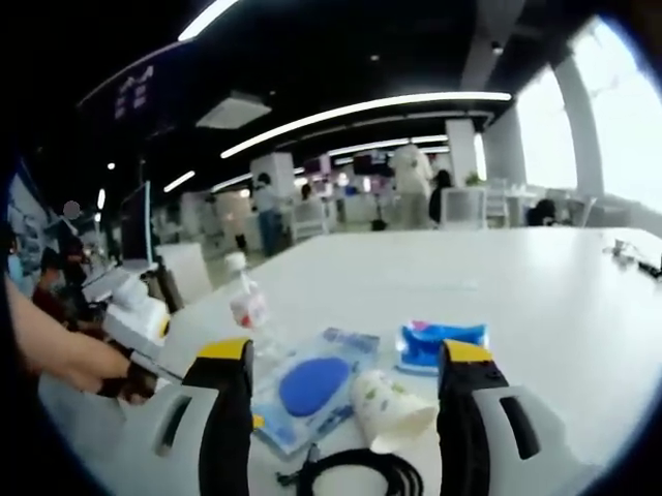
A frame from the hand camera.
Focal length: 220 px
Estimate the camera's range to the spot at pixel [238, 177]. The spot at pixel [238, 177] sits about 4732 millimeters away.
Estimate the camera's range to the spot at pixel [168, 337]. The spot at pixel [168, 337] sits about 365 millimeters away.
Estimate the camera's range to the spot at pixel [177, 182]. The spot at pixel [177, 182] sits about 3978 millimeters away.
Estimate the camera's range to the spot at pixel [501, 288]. The spot at pixel [501, 288] sits about 398 millimeters away.
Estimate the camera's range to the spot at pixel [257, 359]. The spot at pixel [257, 359] sits about 316 millimeters away.
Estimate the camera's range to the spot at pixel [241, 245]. The spot at pixel [241, 245] sits about 4198 millimeters away.
